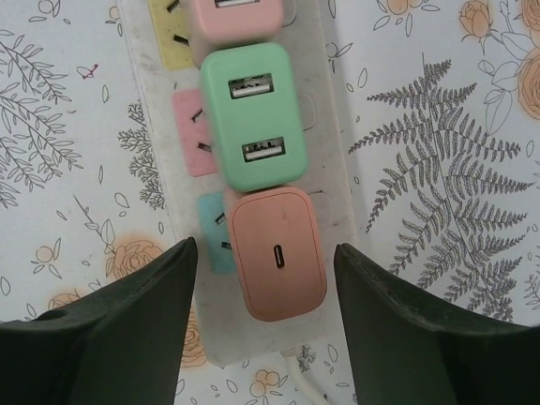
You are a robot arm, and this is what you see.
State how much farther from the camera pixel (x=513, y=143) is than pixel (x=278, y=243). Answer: 9.0 centimetres behind.
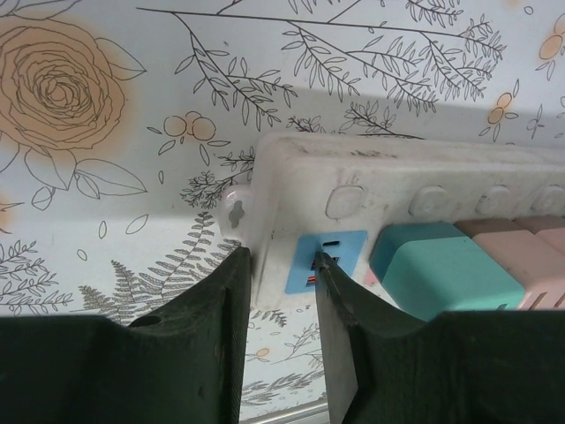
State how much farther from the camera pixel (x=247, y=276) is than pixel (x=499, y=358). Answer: 10.2 centimetres behind.
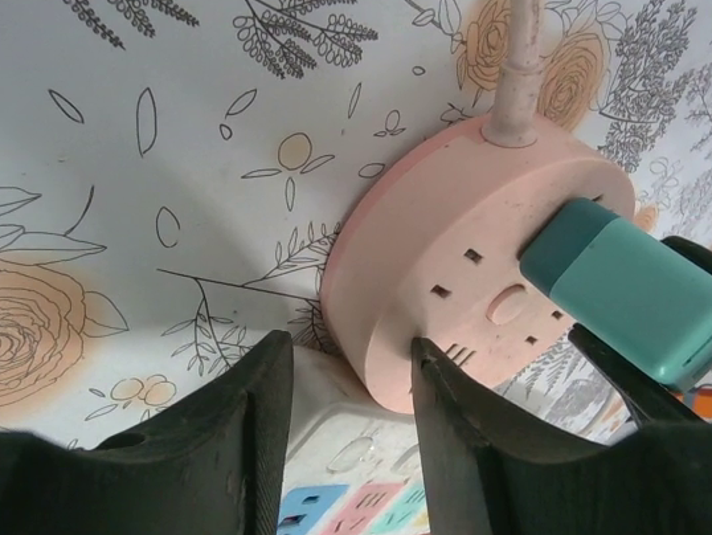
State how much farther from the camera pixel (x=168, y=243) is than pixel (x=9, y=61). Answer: 3.6 centimetres behind.
